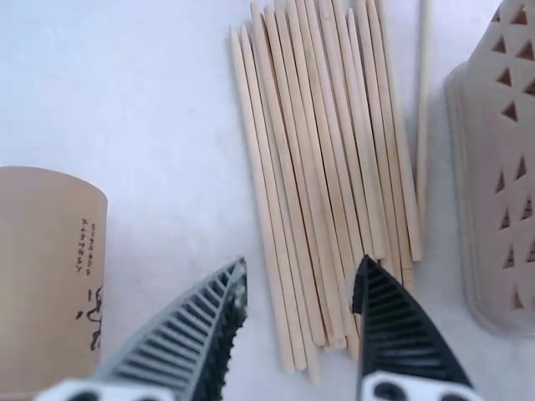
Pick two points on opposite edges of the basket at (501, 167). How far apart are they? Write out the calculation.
Real span ≈ 13.8 cm
Edge pixels: (489, 21), (489, 332)
Apparent span = 332 − 21 = 311 px
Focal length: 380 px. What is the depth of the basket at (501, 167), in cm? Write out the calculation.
Depth = focal length × real span ÷ apparent span = 380 × 13.8 ÷ 311 = 16.9 cm
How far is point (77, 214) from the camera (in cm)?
14.9
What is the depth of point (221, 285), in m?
0.115
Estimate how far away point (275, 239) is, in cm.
18.3
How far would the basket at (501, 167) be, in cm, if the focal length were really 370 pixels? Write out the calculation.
Depth = focal length × real span ÷ apparent span = 370 × 13.8 ÷ 311 = 16.4 cm
